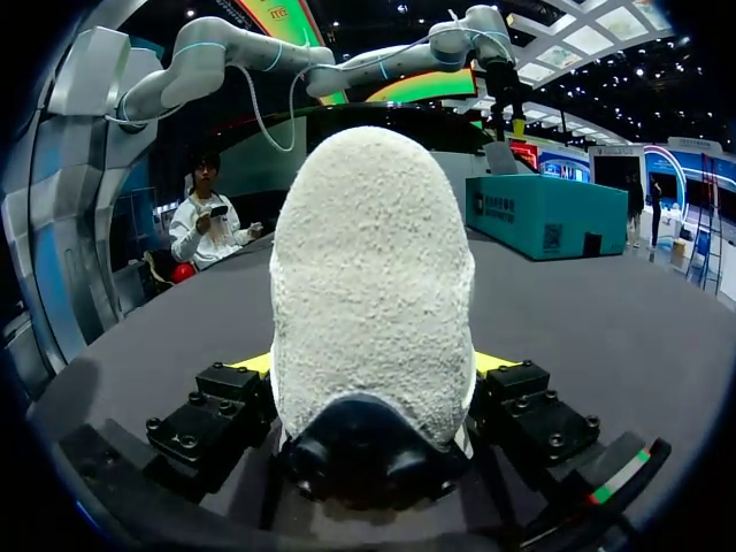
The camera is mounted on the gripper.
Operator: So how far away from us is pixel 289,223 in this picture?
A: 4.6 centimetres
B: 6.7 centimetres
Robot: B: 6.7 centimetres
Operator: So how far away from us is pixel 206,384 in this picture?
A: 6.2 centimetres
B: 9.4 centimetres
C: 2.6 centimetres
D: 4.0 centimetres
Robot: A: 6.2 centimetres
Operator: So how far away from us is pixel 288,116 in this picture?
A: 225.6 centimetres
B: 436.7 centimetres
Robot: A: 225.6 centimetres
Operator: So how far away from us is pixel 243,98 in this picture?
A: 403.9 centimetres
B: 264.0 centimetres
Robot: B: 264.0 centimetres
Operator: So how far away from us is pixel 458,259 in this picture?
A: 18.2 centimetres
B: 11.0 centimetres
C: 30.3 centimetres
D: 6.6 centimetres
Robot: D: 6.6 centimetres
